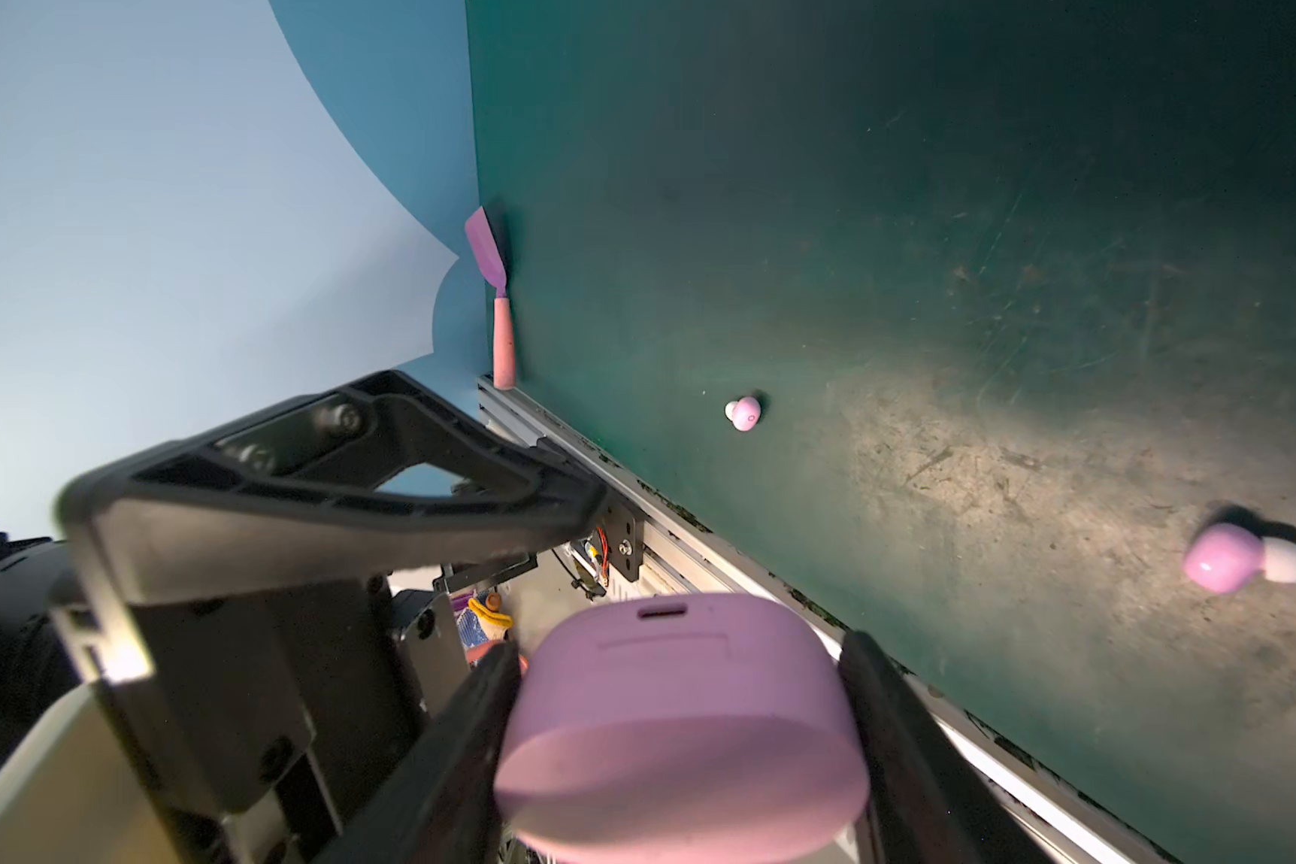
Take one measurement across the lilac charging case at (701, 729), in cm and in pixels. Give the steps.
Real size ≈ 5.0 cm
Endpoints: (507, 729), (855, 729)
Size in the image = 855 − 507 = 348 px
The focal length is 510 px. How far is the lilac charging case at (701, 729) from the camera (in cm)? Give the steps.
Distance = focal length × real size / size in the image = 510 × 5.0 / 348 = 7.3 cm
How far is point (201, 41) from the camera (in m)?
0.505
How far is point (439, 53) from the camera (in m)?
0.600
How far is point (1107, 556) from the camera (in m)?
0.193
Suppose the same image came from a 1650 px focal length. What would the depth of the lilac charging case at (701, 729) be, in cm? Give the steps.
Distance = focal length × real size / size in the image = 1650 × 5.0 / 348 = 23.7 cm
